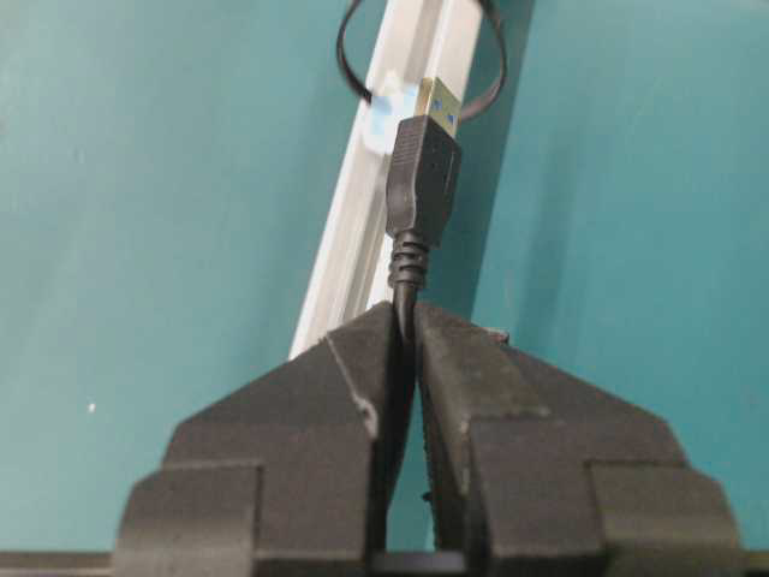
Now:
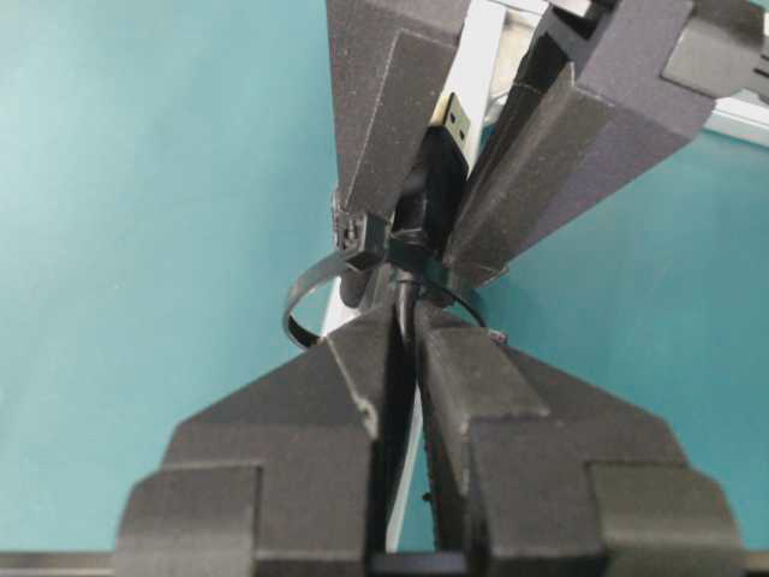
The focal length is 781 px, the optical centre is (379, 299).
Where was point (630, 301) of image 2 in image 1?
[627, 108]
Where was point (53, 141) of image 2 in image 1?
out of view
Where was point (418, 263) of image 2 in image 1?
moved
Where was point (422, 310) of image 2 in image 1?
on the gripper
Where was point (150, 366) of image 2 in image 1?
[213, 141]
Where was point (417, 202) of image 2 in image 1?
moved
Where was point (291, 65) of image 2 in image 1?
out of view
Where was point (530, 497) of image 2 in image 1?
on the gripper
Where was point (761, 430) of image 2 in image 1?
[739, 217]
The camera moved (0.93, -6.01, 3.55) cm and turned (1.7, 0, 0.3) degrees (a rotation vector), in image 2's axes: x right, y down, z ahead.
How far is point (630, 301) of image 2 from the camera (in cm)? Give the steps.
Same point in image 1: (627, 108)
Lens distortion: small
Corrected for the turn = (627, 108) rotated by (-1.7, 0, -0.3) degrees = (624, 131)
Shift in y = 131 - 301 = -170 px
Pixels from centre = 131 - 299 = -168 px
Depth = (focal length * move down - pixels from centre * move ahead) / shift = (781 * (-6.01) - (-168) * 3.55) / (-170) = (-4693.81 - (-596.4)) / (-170) = -4097.41 / (-170) = 24.1 cm
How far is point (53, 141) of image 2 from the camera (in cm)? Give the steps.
Same point in image 1: out of view, so can't triangulate
Depth by eye ~ 23.0 cm
